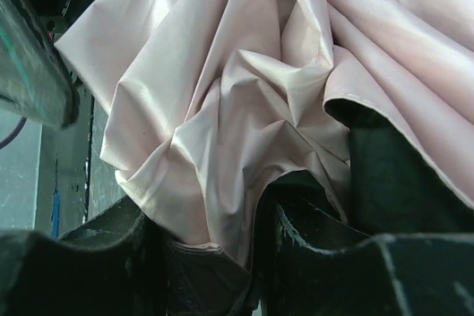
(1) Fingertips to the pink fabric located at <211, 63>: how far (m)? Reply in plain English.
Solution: The gap from the gripper tips to the pink fabric located at <211, 63> is around 0.069 m.
